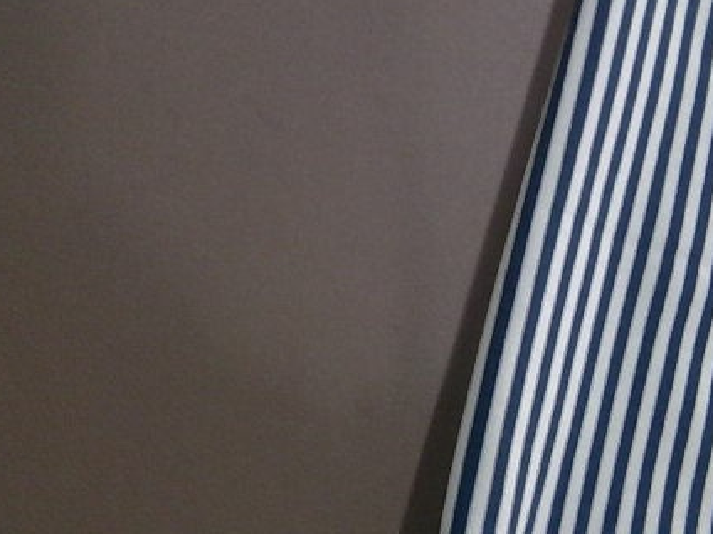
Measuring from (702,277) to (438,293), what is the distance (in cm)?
7.5

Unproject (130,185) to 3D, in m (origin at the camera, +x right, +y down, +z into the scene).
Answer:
(-0.046, -0.016, 0.163)

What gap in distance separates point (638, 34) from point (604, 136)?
0.03 meters

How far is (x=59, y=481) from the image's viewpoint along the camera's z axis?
15.6cm

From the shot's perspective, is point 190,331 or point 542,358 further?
point 542,358

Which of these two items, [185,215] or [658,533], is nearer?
[185,215]

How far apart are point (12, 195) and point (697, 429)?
168 mm

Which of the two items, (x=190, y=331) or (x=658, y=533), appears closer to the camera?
(x=190, y=331)

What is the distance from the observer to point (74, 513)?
0.513 ft

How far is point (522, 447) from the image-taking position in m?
0.18

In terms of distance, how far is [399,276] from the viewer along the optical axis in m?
0.17

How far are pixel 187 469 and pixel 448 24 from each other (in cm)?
11.3

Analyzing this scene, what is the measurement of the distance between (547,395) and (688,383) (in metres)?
0.04

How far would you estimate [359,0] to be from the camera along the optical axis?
17.5cm

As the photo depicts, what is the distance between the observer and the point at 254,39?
0.17 metres

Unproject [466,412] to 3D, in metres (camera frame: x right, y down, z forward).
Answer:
(0.025, 0.033, 0.174)

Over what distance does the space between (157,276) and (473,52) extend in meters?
0.09

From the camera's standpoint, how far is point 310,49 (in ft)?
0.56

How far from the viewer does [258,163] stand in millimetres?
168

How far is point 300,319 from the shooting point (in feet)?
0.55

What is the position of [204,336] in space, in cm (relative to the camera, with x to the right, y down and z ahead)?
(-3.1, 1.4, 16.3)
